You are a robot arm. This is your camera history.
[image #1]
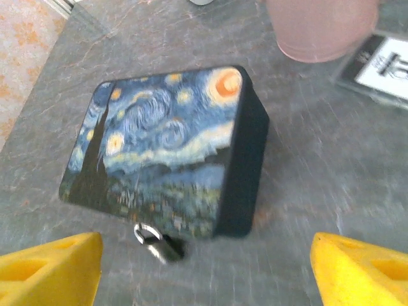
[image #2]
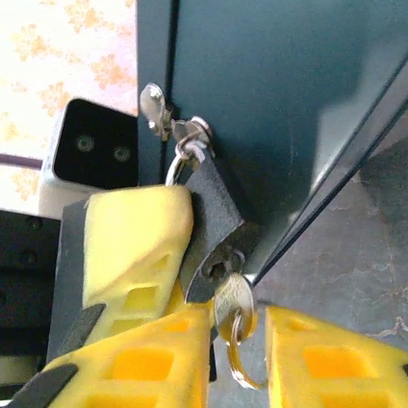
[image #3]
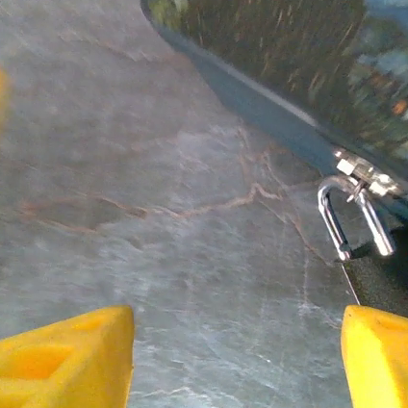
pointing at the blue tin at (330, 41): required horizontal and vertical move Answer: The move is 0.02m to the right and 0.06m up.
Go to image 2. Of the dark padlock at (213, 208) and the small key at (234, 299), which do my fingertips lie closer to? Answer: It would be the small key.
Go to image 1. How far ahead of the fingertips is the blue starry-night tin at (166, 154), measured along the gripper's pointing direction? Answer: Approx. 0.10m.
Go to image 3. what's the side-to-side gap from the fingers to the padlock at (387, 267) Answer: Around 0.05m to the right.
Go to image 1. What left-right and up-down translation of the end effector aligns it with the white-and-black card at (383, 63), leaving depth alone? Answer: The offset is 0.14m to the right and 0.05m up.
